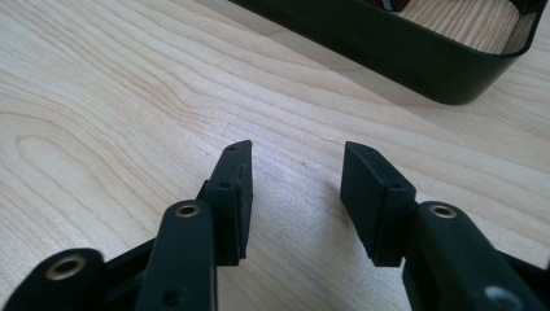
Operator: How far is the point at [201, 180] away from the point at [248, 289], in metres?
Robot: 0.044 m
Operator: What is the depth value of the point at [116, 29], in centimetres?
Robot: 15.8 cm
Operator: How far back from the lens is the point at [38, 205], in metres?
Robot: 0.106 m
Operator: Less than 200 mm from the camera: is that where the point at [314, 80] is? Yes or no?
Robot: yes
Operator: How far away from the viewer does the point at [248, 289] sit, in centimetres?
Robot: 9.4 cm
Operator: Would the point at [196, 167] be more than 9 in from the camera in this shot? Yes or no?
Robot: no
